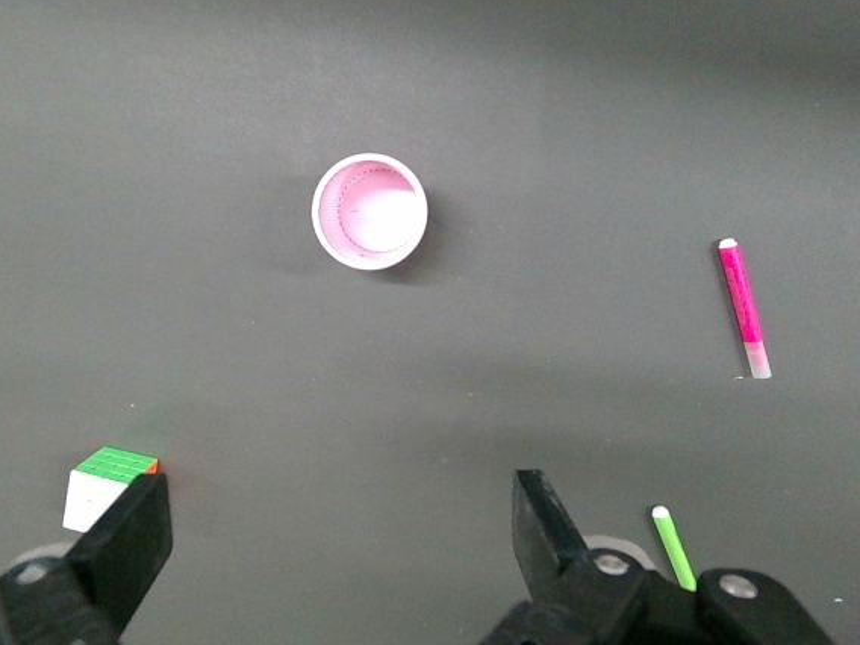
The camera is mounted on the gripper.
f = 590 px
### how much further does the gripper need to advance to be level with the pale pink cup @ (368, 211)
38 centimeters

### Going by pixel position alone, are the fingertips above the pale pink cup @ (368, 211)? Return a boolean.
false

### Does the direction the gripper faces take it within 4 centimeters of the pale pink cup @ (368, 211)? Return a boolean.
false

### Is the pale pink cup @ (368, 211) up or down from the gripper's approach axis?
up

